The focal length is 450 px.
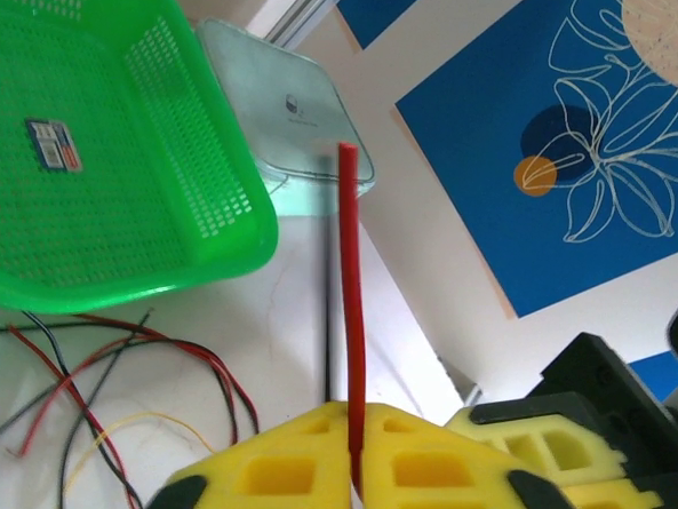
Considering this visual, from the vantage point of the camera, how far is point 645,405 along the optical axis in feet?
0.421

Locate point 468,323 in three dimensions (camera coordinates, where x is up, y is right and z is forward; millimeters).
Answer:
(-119, 225, 777)

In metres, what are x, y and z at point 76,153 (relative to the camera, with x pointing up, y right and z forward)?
(0.095, -0.249, 0.428)

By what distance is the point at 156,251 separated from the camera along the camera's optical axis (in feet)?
1.460

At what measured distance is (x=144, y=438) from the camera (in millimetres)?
360

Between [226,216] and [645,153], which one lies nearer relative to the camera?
[226,216]

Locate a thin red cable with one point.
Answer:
[349, 271]

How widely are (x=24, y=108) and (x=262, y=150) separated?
220 mm

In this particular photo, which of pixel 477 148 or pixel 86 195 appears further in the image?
pixel 477 148

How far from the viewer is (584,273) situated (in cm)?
66.3

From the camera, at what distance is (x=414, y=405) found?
0.632 meters

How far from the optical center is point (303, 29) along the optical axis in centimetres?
82.2

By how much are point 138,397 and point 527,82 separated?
644mm

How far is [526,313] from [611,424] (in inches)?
25.21

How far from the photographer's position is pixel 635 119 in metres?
0.595

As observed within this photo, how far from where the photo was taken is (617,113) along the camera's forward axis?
0.604 meters

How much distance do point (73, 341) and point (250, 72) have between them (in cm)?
37.1
